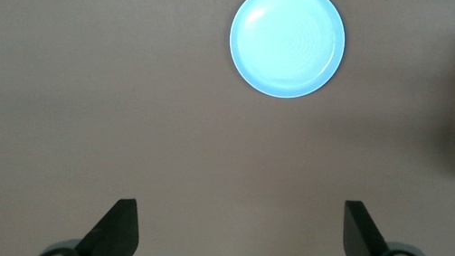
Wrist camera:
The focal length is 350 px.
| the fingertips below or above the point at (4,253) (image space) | above |
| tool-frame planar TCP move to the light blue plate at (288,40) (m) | 0.052 to the right, 0.104 up |
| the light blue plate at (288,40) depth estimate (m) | 0.578 |
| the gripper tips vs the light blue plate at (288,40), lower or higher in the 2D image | lower |
